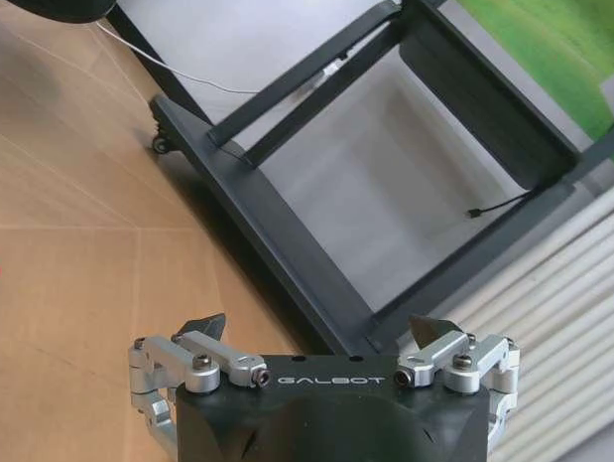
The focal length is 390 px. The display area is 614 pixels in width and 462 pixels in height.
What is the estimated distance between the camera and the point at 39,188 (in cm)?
38.9

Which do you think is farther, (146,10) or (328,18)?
(146,10)

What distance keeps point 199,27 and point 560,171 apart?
104.7 centimetres

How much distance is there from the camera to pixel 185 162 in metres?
0.876

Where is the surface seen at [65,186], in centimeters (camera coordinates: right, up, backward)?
(-27.2, 5.0, -43.0)

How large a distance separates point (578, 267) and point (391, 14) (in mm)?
673

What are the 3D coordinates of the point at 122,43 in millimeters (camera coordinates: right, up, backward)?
(-562, 572, -1164)

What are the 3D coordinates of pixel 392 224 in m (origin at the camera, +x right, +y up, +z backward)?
(0.230, 0.018, -1.057)

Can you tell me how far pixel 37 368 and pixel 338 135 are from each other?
94.3cm

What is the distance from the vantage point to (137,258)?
0.452 meters

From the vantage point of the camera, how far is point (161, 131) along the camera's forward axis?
73.9 centimetres

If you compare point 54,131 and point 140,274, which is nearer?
point 140,274

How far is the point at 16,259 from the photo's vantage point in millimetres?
306

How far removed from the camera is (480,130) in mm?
914

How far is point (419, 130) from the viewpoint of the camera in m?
1.046

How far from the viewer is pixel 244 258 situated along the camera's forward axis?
759mm

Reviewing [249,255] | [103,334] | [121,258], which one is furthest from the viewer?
[249,255]

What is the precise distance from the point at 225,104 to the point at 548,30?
2.875ft

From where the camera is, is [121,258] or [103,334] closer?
[103,334]

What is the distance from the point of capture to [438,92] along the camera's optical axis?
3.167 feet

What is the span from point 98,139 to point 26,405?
448mm

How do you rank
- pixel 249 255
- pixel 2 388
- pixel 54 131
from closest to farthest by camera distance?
pixel 2 388
pixel 54 131
pixel 249 255

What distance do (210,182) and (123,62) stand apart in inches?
24.33
